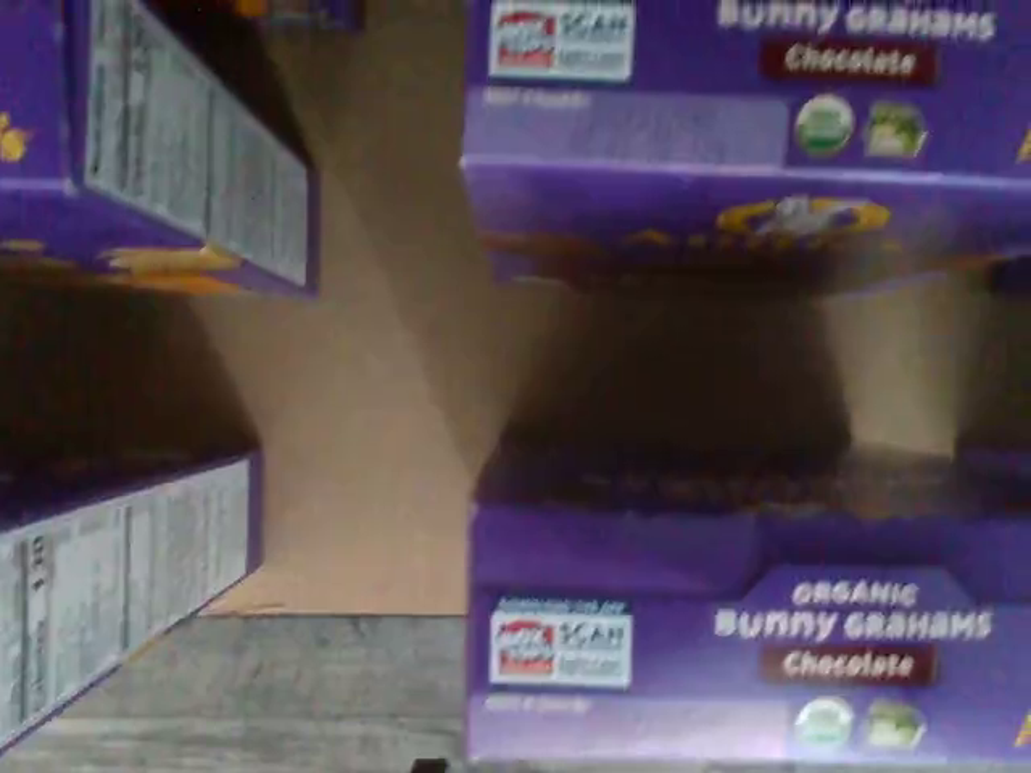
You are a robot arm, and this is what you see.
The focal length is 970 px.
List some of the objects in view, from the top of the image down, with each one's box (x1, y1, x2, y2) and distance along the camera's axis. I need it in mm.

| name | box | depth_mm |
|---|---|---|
| purple cracker box | [462, 0, 1031, 290] | 173 |
| purple cracker box | [0, 0, 317, 295] | 194 |
| purple cracker box | [467, 449, 1031, 763] | 171 |
| purple cracker box | [0, 453, 263, 752] | 229 |

